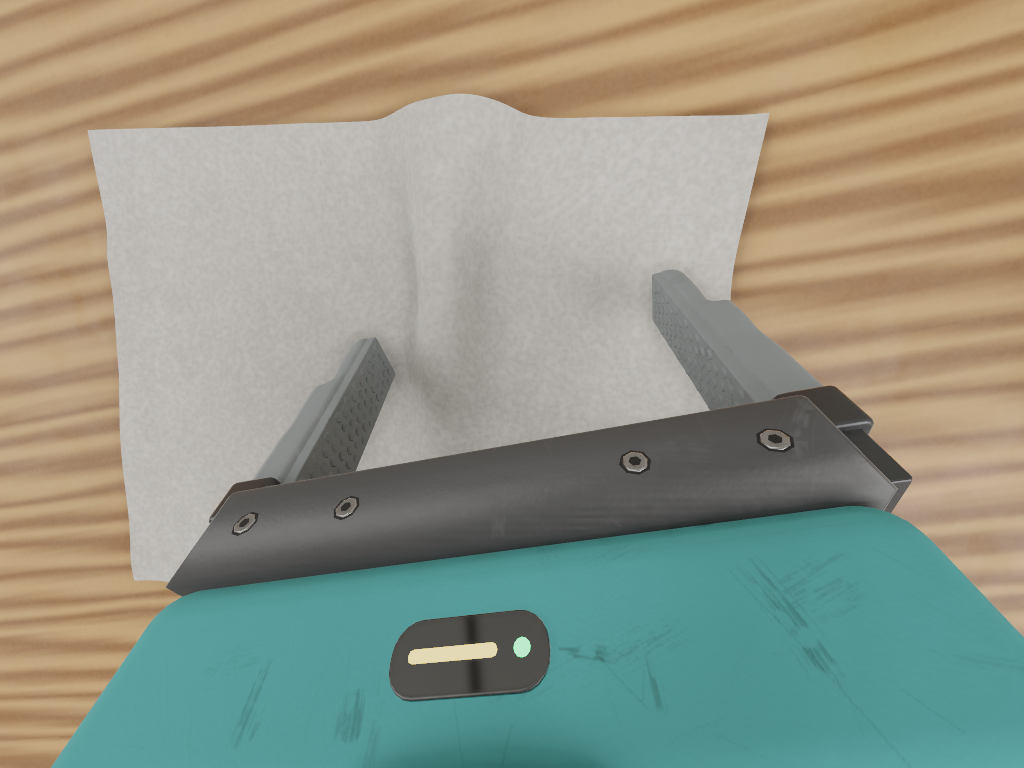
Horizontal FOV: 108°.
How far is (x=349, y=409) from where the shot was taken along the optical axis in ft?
0.409

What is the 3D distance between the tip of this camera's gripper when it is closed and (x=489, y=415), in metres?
0.045

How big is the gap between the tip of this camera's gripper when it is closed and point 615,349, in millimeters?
48

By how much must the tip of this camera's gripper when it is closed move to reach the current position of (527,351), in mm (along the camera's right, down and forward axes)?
(7, 8, 17)

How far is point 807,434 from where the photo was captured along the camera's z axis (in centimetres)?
5.5

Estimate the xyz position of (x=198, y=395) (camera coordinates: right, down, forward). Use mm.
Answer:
(-161, 6, 191)

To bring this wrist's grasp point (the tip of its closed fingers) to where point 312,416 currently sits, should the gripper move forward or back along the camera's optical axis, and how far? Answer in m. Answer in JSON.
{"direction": "back", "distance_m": 0.036}

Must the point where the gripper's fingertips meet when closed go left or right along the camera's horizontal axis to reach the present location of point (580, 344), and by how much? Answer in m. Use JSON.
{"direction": "right", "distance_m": 0.030}

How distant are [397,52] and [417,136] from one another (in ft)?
0.163

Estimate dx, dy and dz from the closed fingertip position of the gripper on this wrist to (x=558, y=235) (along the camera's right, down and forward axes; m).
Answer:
(0.020, -0.041, 0.009)

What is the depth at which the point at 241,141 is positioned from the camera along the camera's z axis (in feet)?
0.550

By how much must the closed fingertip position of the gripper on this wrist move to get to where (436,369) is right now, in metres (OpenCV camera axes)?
(-0.032, 0.017, 0.005)

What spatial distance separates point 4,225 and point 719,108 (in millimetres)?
352

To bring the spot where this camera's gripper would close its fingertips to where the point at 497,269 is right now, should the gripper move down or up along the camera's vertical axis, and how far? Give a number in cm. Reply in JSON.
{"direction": "up", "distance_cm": 2.8}

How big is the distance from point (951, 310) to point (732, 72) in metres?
0.131

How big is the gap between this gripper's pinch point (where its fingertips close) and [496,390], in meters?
0.033

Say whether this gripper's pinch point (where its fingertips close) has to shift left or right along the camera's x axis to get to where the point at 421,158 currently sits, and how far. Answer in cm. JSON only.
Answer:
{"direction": "left", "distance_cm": 3.5}

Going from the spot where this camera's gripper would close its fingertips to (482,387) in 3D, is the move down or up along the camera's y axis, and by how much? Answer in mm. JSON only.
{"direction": "down", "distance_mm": 24}

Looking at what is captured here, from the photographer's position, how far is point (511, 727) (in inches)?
1.46

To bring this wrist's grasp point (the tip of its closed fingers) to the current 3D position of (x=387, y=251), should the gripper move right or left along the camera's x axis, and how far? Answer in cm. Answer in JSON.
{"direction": "left", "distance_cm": 5.7}
